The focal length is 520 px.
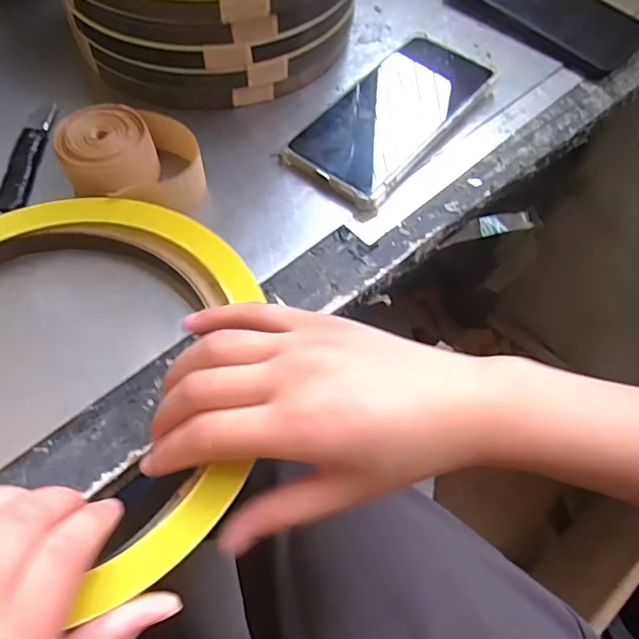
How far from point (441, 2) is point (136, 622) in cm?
51.5

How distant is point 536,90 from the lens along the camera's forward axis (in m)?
0.410

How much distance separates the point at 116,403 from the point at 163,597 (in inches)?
4.08

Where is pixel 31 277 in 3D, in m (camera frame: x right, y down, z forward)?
(-0.171, -0.025, 0.307)

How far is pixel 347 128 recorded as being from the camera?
1.206 ft

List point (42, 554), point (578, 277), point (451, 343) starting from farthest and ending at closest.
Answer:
1. point (451, 343)
2. point (578, 277)
3. point (42, 554)

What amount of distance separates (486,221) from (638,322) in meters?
0.707

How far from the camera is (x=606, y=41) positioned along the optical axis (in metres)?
0.426

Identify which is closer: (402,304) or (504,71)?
(504,71)

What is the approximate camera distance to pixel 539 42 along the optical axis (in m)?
0.430

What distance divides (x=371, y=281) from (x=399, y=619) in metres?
0.258

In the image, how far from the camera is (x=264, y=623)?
0.481 m

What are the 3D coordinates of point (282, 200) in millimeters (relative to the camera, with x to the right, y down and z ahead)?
(-25, -80, 347)

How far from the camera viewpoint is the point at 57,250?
315mm

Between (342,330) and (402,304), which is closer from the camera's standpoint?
(342,330)

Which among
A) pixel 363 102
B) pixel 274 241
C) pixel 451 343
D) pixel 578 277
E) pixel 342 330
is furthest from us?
pixel 451 343

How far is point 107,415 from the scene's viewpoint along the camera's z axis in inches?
10.72

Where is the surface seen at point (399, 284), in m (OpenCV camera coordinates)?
(0.186, -0.082, 1.202)

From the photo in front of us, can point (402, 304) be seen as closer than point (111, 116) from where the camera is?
No

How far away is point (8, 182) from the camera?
347 millimetres

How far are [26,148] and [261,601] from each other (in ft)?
1.410

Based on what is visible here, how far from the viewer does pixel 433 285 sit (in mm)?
1168

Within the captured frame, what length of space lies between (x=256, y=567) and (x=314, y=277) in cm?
31.5
